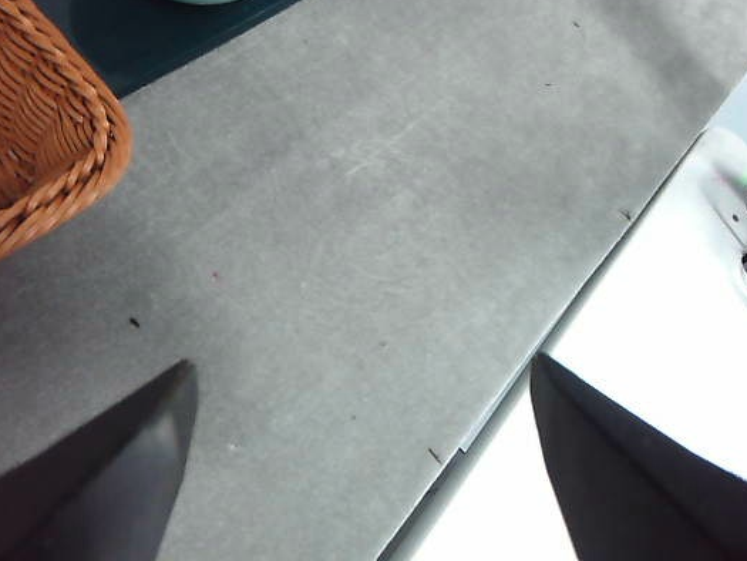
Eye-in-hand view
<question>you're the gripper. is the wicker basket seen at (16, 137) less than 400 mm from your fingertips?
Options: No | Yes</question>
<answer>Yes</answer>
